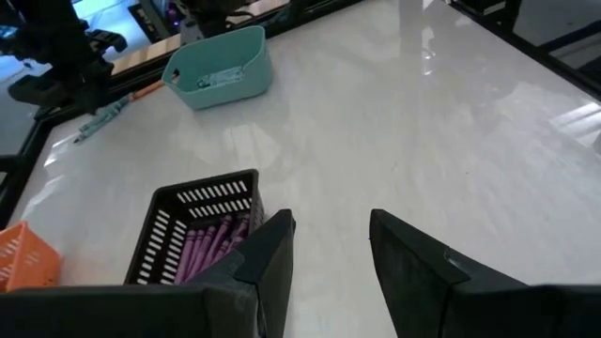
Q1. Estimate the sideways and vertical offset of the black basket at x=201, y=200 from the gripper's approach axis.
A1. The alignment correction needed for the black basket at x=201, y=200 in the end effector's frame is 4.6 inches to the left and 3.2 inches down.

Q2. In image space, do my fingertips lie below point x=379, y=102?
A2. Yes.

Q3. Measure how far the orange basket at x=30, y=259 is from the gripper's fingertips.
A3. About 14.5 inches straight-line.

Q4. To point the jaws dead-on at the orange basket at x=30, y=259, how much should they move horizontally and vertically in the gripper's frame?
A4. The alignment correction needed for the orange basket at x=30, y=259 in the gripper frame is 11.7 inches to the left and 5.5 inches down.

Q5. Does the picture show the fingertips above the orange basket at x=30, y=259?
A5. Yes.

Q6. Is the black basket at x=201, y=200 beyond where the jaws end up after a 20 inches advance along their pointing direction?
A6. No

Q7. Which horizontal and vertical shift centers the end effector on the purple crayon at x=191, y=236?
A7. The move is 5.1 inches to the left and 4.6 inches down.

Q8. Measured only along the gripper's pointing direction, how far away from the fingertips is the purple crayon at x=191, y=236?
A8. Still 7.0 inches.

